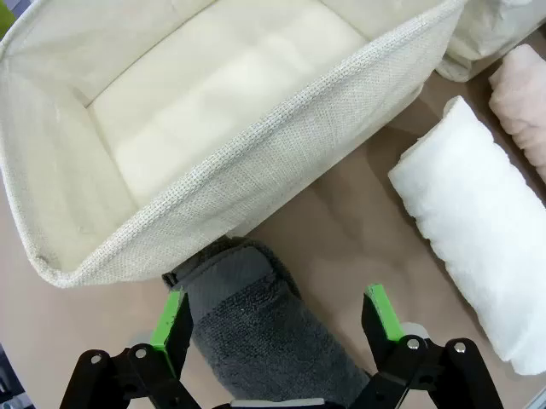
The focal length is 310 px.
> In this image, is pixel (212, 396) over 300 mm away from the camera? Reply YES or NO.
NO.
> Please report the distance between the lens and pixel (489, 198).
158 mm.
> For this image, determine the depth of pixel (102, 73).
256 mm.
> In this picture, how far from the camera is pixel (410, 56)?
126 mm.
> What is the distance between the camera and pixel (508, 118)?
200 mm.
> what is distance between pixel (410, 56) and pixel (212, 396)
286 mm.
